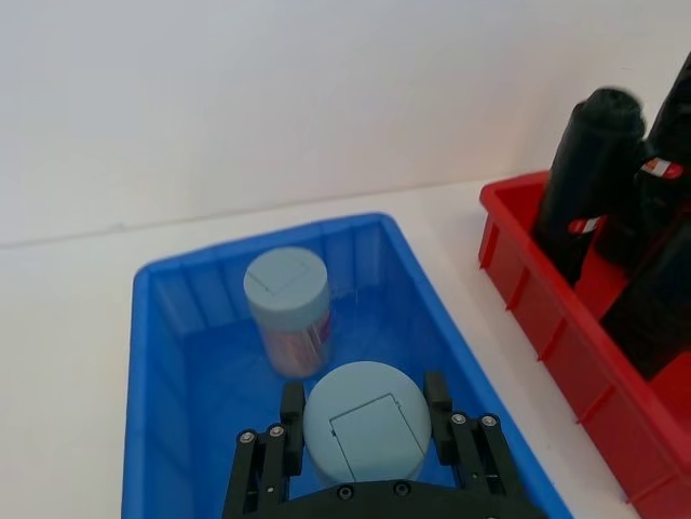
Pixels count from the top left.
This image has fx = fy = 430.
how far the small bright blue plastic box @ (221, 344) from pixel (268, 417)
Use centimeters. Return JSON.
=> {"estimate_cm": 6.4}
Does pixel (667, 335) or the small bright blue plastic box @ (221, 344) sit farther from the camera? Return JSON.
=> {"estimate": "small bright blue plastic box @ (221, 344)"}
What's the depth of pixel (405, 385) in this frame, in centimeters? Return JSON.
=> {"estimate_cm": 17.0}
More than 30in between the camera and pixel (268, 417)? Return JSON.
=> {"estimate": false}
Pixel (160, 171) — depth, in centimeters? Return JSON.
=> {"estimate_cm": 37.1}
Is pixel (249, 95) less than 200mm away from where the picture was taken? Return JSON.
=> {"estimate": false}
